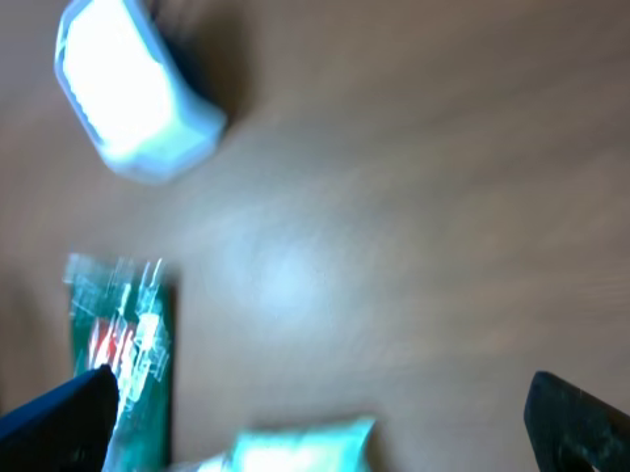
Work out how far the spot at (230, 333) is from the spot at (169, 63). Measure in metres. roughly 0.23 m
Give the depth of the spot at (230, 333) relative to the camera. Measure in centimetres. roughly 37 cm
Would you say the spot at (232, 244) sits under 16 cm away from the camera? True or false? false
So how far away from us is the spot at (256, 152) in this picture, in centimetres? roughly 36 cm
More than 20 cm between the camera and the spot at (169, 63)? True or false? true
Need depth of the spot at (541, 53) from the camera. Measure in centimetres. roughly 26 cm
